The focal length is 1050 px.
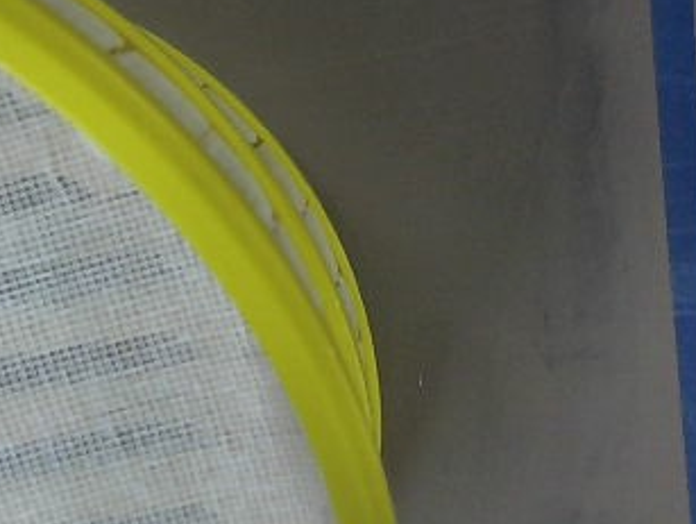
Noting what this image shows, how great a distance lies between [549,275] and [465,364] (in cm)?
3.0

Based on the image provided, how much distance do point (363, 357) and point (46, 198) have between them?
12.1cm

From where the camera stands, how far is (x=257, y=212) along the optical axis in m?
0.13

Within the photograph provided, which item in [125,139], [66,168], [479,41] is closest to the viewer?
[125,139]

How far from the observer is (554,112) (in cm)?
25.2

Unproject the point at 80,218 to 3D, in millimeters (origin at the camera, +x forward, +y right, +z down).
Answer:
(151, -39, -6)

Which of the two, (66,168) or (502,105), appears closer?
(66,168)

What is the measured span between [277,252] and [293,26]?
0.431ft

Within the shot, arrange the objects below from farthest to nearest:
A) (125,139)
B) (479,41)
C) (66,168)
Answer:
(479,41), (66,168), (125,139)

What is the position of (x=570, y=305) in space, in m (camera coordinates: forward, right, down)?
(0.261, 0.055, 0.011)

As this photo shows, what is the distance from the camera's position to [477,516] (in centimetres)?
27.2

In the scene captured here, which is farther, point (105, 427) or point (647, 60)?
point (647, 60)

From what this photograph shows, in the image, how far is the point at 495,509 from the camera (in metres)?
0.27

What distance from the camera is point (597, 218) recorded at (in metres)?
0.26

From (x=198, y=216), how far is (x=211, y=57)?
0.442ft

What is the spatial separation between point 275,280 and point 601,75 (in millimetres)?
150

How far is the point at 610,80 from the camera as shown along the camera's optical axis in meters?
0.25

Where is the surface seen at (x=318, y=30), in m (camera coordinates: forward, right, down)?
(0.248, -0.007, -0.055)

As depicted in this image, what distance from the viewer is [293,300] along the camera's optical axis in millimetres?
127

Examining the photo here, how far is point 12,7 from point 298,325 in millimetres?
49

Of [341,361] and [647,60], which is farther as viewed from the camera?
[647,60]

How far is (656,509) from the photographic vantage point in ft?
0.89

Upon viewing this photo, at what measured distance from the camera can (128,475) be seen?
161mm
